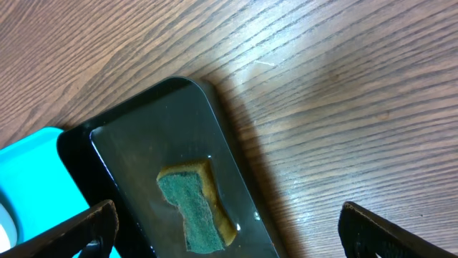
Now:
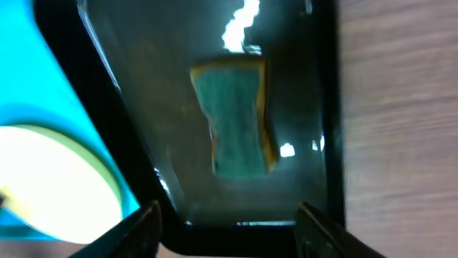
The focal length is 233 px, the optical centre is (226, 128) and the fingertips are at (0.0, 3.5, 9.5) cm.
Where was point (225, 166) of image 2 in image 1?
[193, 244]
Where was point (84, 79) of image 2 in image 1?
[93, 187]
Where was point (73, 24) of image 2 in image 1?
[86, 151]
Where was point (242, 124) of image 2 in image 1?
[196, 210]
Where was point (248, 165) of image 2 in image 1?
[209, 242]
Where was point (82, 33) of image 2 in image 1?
[93, 156]
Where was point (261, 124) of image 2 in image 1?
[213, 208]
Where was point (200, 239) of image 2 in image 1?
out of view
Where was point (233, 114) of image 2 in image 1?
[187, 204]
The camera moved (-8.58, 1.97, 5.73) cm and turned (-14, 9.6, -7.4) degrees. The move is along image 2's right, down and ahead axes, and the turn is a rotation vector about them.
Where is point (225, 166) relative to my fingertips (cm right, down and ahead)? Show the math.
Match in image 1: (193, 244)
Lens distortion: small
Corrected for the turn = (193, 244) rotated by (14, -9.6, 7.4) degrees = (146, 175)
Parallax in x = 146 − 225 = -79 px
Pixels from centre = 146 − 226 = -80 px
Depth = (focal length × move right − pixels from centre × move ahead) / parallax = (233 × (-8.58) − (-80) × 5.73) / (-79) = (-1999.14 − (-458.4)) / (-79) = -1540.74 / (-79) = 19.5 cm
Right of the camera = (x − centre x) × depth / focal length = (225 − 226) × 19.5 / 233 = -0.1 cm
Down from the camera = (y − centre y) × depth / focal length = (166 − 128) × 19.5 / 233 = 3.2 cm
Offset = (right, down, depth) − fingertips = (-0.1, 3.2, 19.5) − (0.0, 3.5, 9.5) = (-0.1, -0.3, 10.0) cm
Between the fingers? no
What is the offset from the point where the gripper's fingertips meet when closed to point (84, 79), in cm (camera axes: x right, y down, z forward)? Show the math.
Match in image 1: (93, 187)
Lens distortion: small
Corrected for the turn = (93, 187) rotated by (14, -9.6, 7.4) degrees = (36, 111)
Parallax in x = 36 − 84 = -48 px
Pixels from centre = 36 − 226 = -190 px
Depth = (focal length × move right − pixels from centre × move ahead) / parallax = (233 × (-8.58) − (-190) × 5.73) / (-48) = (-1999.14 − (-1088.7)) / (-48) = -910.44 / (-48) = 19.0 cm
Right of the camera = (x − centre x) × depth / focal length = (84 − 226) × 19.0 / 233 = -11.6 cm
Down from the camera = (y − centre y) × depth / focal length = (79 − 128) × 19.0 / 233 = -4.0 cm
Offset = (right, down, depth) − fingertips = (-11.6, -4.0, 19.0) − (0.0, 3.5, 9.5) = (-11.6, -7.5, 9.5) cm
Between the fingers? no
